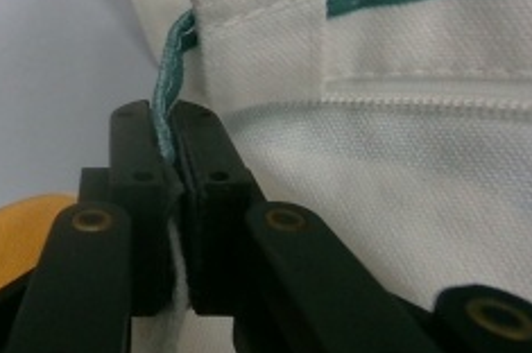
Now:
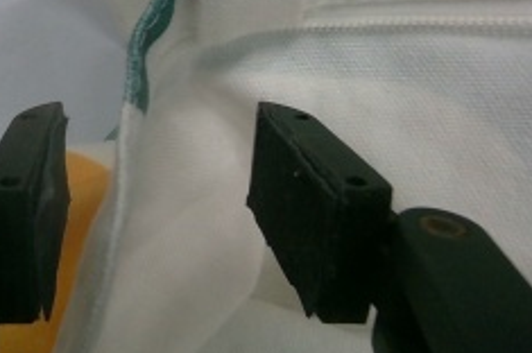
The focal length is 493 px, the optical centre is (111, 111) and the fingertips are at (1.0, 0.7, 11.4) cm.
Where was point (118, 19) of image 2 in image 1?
[152, 36]
